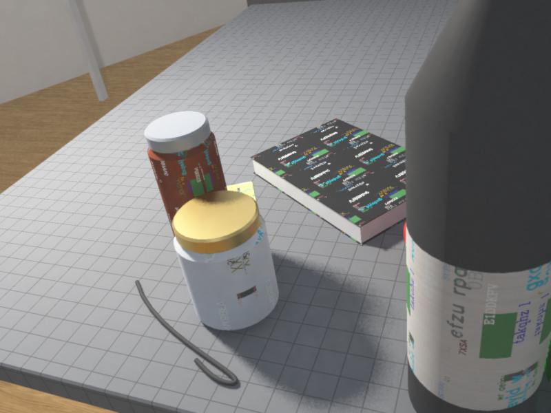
the jar at (226, 259) compared to the book at (341, 177), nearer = the jar
the spot at pixel (449, 327) compared to the spot at pixel (237, 266), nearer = the spot at pixel (449, 327)
the spot at pixel (379, 336) compared to the spot at pixel (342, 165), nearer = the spot at pixel (379, 336)
the spot at pixel (250, 168) compared to the spot at pixel (402, 334), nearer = the spot at pixel (402, 334)
straight-line distance the jar at (226, 259) to the book at (341, 177) = 0.233 m
